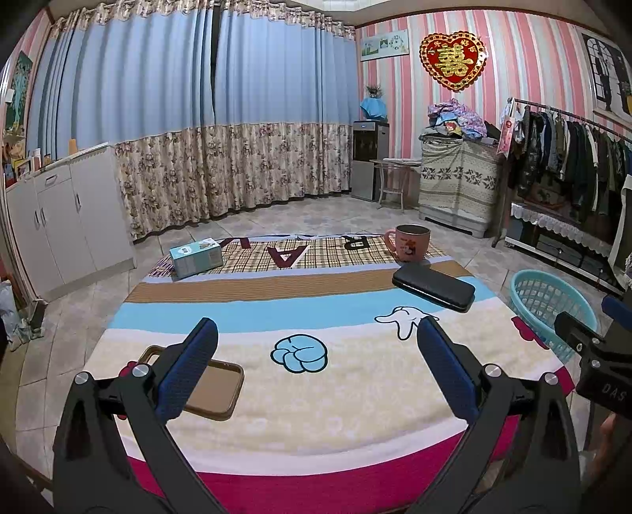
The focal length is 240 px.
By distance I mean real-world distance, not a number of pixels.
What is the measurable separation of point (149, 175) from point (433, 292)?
2376mm

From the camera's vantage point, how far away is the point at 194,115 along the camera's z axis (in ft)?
6.04

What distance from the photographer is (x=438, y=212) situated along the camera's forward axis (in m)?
2.18

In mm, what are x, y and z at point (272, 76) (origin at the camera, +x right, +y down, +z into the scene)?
(-473, -1918, 2163)

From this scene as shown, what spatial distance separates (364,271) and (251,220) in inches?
79.68

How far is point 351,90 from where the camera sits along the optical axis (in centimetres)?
280.3

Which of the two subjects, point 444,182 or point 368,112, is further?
point 368,112

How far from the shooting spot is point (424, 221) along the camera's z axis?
2.32m

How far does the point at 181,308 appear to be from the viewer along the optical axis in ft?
1.21

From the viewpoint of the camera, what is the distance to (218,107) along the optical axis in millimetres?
1969

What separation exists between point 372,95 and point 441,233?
79.21 inches

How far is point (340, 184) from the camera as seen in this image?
321.3 cm

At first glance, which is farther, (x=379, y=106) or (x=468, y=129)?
(x=379, y=106)

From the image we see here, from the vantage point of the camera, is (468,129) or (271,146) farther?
(271,146)

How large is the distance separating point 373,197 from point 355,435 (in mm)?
3009

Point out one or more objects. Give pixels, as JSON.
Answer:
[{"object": "basket", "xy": [549, 300]}]

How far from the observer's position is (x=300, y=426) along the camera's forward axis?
19.8 centimetres

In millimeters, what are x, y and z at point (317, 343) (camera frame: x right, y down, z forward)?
(2, 123, 310)
